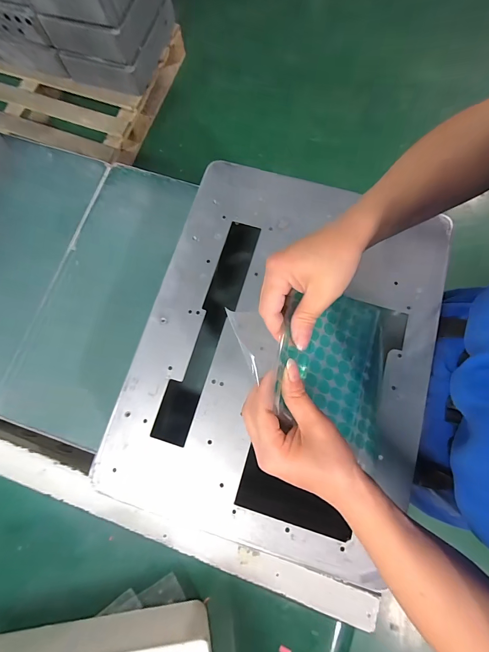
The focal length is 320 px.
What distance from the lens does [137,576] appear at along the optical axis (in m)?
0.449

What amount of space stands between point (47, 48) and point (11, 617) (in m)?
1.852

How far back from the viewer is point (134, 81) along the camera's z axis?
1326 mm

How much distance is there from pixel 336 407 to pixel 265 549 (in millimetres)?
191

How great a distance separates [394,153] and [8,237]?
1849 millimetres

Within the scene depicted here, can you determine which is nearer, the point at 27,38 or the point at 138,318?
the point at 138,318

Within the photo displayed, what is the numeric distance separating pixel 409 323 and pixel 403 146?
1712mm

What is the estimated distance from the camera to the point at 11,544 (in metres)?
0.461

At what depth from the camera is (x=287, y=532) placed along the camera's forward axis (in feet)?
1.112

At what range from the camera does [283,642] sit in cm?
42.7

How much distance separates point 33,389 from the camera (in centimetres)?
49.4

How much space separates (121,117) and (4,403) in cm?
131.3

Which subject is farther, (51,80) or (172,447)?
(51,80)

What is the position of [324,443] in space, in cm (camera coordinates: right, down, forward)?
(5.7, 8.4, 22.7)

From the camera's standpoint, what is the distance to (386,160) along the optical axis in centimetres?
172.1

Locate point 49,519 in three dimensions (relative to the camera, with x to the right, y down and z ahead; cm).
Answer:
(-28.7, 28.5, 46.7)

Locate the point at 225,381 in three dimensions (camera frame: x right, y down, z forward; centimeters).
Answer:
(-2.3, 6.7, 38.0)

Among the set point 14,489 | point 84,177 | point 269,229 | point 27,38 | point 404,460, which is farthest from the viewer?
point 27,38

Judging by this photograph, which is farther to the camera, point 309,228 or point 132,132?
point 132,132

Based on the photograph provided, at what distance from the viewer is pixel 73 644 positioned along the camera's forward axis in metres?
0.360

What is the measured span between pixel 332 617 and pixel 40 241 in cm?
76.8

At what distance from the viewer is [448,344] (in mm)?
379

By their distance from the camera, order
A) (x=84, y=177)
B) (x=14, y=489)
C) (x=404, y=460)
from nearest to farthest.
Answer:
1. (x=404, y=460)
2. (x=14, y=489)
3. (x=84, y=177)
